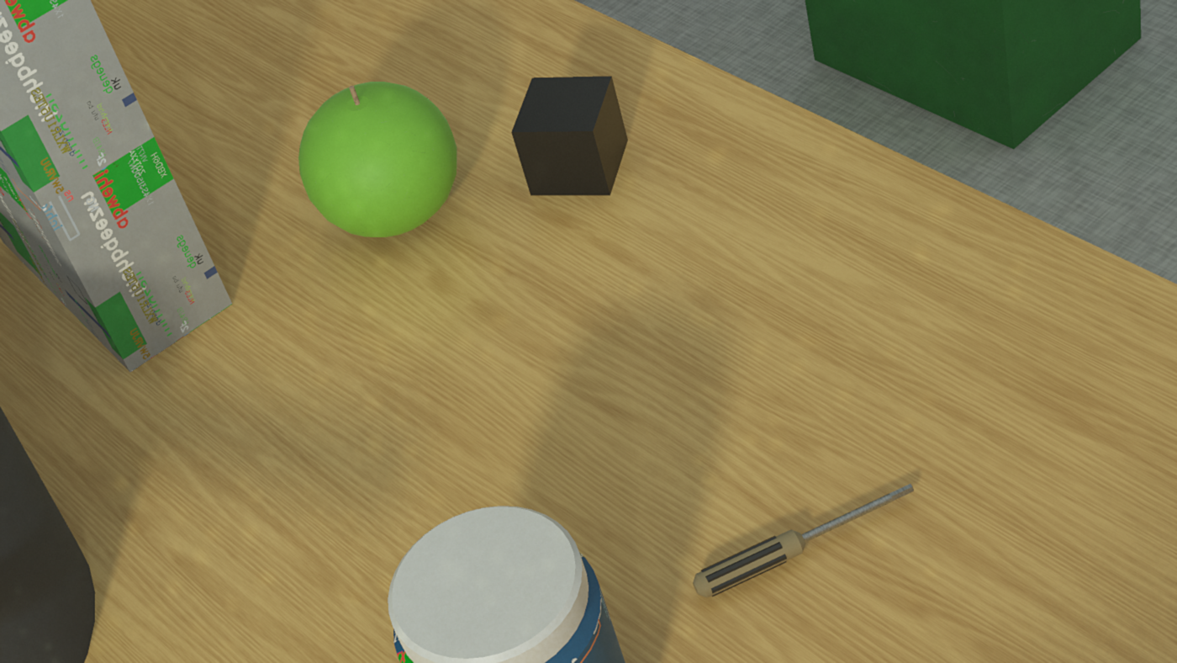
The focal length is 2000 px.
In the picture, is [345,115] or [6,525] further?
[345,115]

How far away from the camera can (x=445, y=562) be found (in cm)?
72.3

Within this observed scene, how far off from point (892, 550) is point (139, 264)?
0.387 metres

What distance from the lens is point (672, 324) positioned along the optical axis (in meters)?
0.929

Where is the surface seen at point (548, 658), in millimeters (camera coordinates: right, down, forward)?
(-14, 114, 699)

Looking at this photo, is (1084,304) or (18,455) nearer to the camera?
(18,455)

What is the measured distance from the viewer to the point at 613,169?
1006mm

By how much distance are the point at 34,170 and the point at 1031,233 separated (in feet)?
1.489

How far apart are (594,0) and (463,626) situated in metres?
1.639

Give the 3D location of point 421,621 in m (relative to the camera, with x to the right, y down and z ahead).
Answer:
(-0.059, 0.102, 0.707)

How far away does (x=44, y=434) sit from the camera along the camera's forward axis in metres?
0.966

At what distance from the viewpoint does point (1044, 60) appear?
6.268 ft

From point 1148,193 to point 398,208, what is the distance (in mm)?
1084

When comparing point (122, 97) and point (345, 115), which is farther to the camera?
point (345, 115)

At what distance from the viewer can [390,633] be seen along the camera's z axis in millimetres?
835

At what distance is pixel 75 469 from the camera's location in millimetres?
944

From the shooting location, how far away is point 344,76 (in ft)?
3.681
